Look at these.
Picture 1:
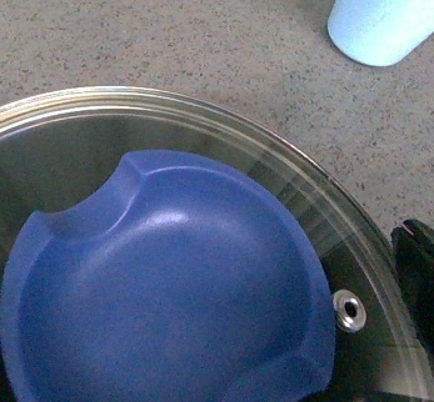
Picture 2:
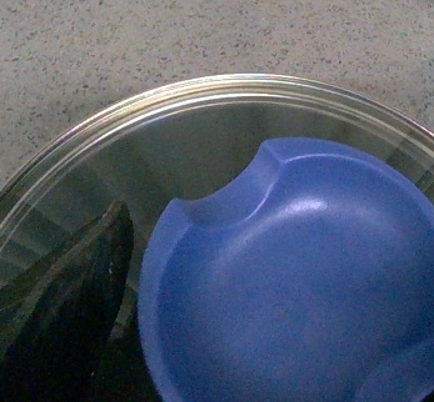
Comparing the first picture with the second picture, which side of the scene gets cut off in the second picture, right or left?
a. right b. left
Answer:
a. right
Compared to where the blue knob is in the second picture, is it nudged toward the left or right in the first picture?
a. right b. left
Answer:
b. left
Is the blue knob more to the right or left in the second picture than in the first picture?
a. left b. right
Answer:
b. right
